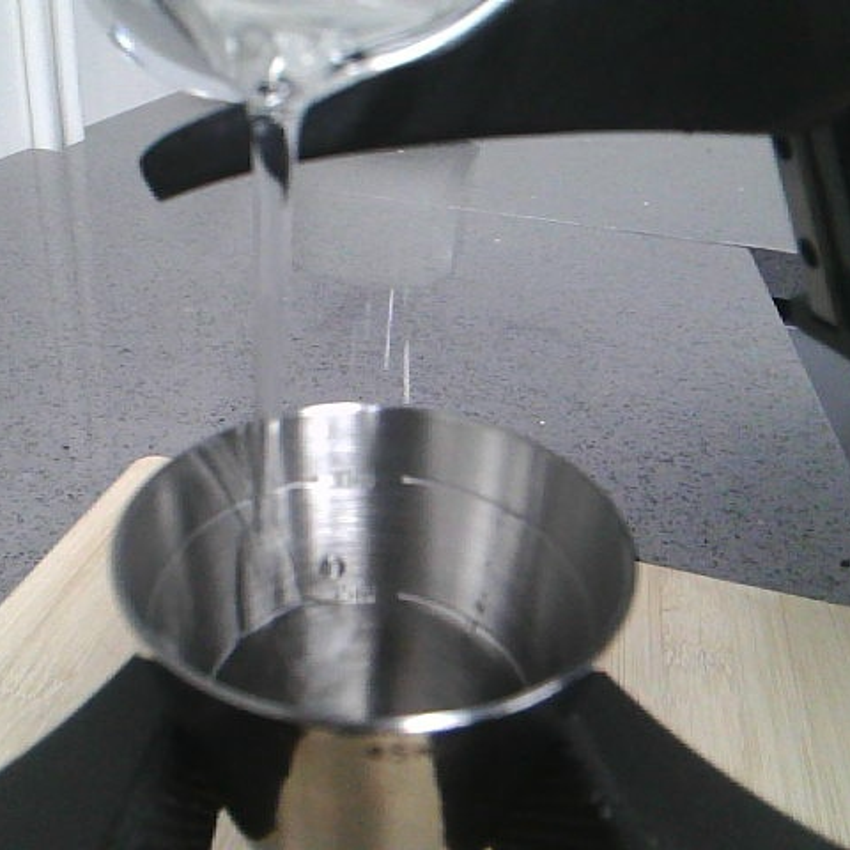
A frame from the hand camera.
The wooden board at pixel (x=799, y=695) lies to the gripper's right.
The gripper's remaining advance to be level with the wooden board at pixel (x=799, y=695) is 11.4 cm.
